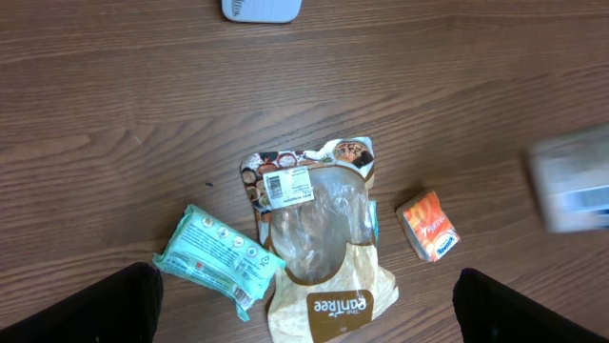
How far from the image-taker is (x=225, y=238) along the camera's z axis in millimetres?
325

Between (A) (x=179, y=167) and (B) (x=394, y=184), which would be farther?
(B) (x=394, y=184)

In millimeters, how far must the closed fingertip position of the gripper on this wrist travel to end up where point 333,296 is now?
246

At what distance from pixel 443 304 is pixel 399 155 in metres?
0.206

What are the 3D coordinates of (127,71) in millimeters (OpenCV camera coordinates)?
(-196, -111, 339)

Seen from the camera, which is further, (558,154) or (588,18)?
(588,18)

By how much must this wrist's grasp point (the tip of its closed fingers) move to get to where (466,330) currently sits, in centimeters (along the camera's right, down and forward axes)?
(4.8, 1.2, -0.6)

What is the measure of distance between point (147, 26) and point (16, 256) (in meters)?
0.274

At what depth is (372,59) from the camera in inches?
16.07

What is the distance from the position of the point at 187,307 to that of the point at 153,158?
167mm

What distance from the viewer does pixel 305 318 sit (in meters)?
0.323

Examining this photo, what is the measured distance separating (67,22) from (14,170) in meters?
0.164

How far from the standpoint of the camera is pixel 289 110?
0.378 meters

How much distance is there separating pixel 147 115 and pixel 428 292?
407mm

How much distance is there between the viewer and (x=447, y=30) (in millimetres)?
439

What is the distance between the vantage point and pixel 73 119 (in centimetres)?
32.3

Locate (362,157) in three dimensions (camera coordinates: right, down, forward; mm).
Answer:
(62, -16, 340)

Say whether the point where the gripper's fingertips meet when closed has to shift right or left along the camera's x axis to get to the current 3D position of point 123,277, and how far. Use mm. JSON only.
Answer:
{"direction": "left", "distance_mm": 47}

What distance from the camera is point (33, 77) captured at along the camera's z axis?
0.318 meters

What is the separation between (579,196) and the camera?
41.1cm

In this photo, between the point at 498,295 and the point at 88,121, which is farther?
the point at 88,121

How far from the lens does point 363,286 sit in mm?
316

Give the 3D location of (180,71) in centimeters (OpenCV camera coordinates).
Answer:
(-14.3, -11.4, 35.2)

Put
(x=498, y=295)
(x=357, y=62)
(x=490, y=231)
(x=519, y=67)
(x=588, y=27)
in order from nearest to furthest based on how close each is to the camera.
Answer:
(x=498, y=295), (x=357, y=62), (x=490, y=231), (x=519, y=67), (x=588, y=27)

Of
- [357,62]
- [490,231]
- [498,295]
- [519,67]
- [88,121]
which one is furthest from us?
[519,67]

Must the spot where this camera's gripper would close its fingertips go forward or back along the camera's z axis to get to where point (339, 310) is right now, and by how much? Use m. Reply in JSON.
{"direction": "forward", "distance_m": 0.223}

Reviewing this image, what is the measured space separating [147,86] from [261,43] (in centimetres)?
14.1
